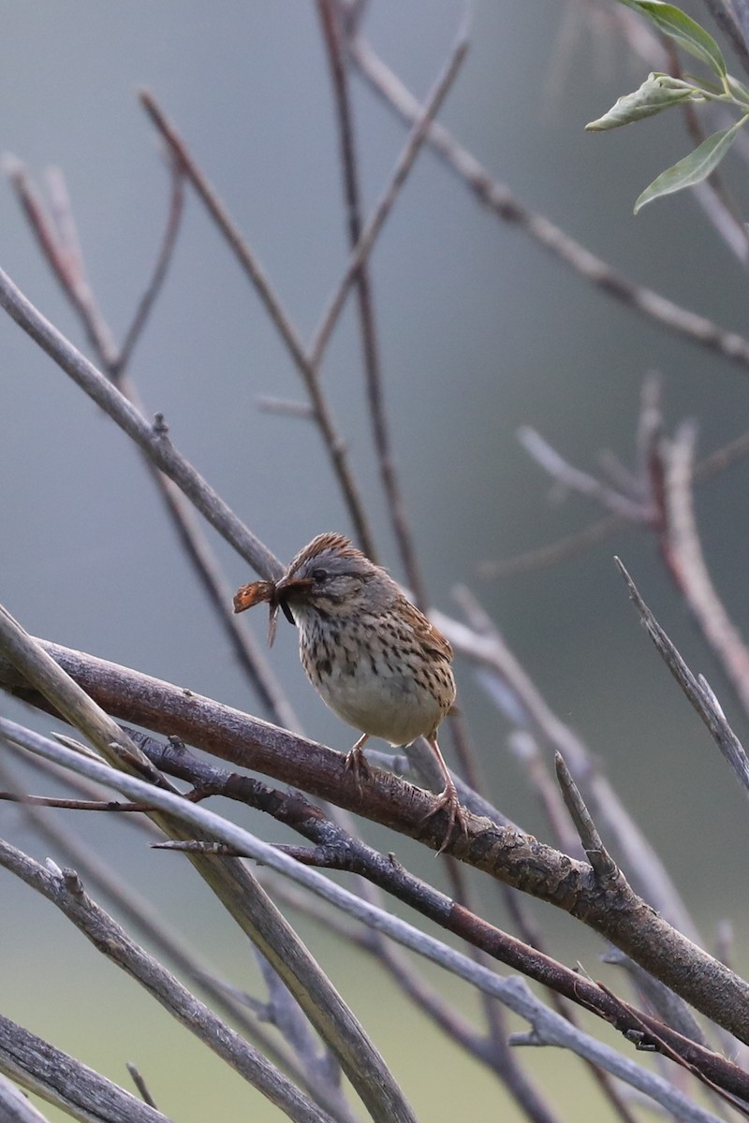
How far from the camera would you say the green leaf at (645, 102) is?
Maybe 25.2 inches.

